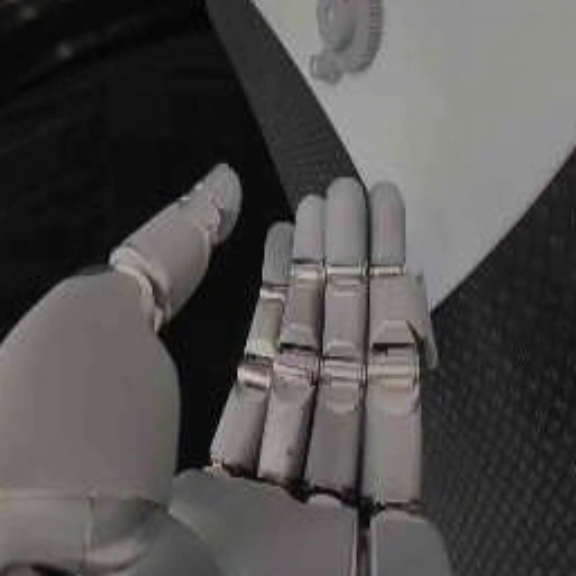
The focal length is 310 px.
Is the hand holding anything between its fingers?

No, nothing is held between the fingers.

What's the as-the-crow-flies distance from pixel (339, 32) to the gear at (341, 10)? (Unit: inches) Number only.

0.5

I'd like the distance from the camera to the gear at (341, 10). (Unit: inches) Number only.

6.5

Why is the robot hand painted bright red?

It's actually pale grey, not red.

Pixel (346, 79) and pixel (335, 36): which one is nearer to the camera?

pixel (335, 36)

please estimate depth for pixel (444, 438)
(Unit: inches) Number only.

7.8

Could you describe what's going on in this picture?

A pale grey, jointed robotic hand reaches up into view with its thumb held apart from its other four fingers. Beyond the fingertips is a pale surface with a curved edge, and a grey piece with a ridged, toothed rim rests on it. The surroundings are dark, with a grey textured area on the right.

